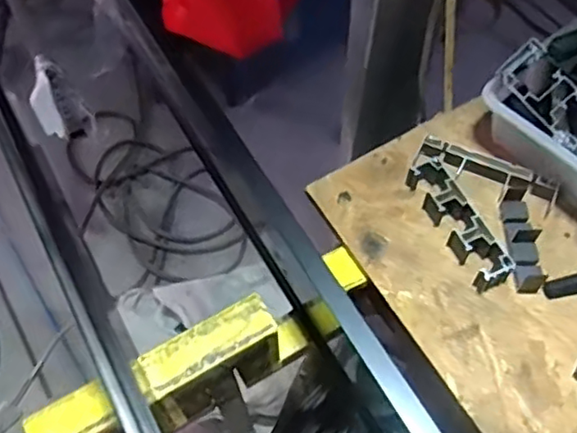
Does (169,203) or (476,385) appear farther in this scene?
(169,203)

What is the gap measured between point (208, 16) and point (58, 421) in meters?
0.950

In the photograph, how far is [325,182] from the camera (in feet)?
2.112

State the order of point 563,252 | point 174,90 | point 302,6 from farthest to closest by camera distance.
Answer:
point 302,6
point 174,90
point 563,252

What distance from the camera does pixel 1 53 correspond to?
209.7 centimetres

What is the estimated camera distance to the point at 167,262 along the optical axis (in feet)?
5.509

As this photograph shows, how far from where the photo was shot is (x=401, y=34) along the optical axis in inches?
27.99

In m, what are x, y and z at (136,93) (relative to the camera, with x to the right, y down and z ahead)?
(-0.458, -0.371, 1.857)

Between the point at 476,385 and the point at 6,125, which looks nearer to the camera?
the point at 476,385

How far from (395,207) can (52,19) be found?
1805 mm

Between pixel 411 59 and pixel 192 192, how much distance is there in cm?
109.4

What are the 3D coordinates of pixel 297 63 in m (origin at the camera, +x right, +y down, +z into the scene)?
(0.025, -0.447, 1.811)

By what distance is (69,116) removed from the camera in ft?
3.795

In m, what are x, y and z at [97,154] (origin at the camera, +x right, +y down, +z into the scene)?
(-0.555, -0.179, 1.788)

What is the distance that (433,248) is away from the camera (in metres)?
0.603

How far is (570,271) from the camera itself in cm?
58.2

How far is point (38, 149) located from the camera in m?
1.850

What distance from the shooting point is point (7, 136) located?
201.4cm

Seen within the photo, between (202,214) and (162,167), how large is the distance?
0.234 m

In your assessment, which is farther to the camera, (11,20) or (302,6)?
(11,20)

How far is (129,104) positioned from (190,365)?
1.437 m

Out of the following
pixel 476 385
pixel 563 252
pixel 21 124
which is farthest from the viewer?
pixel 21 124

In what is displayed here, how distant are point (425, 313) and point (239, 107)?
1396mm
